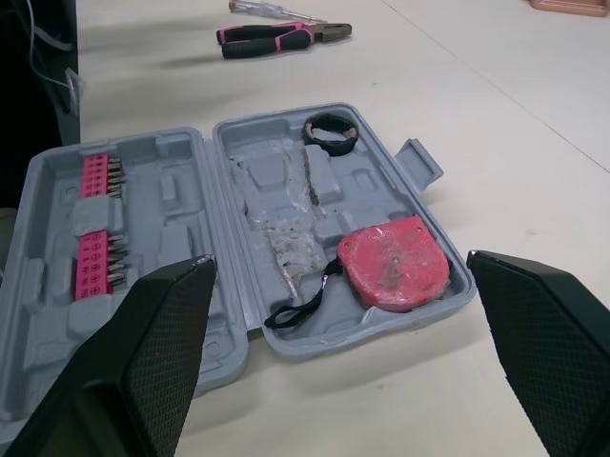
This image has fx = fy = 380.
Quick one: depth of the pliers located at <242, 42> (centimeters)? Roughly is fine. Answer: 41 cm
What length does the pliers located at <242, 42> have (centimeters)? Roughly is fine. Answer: 16 cm
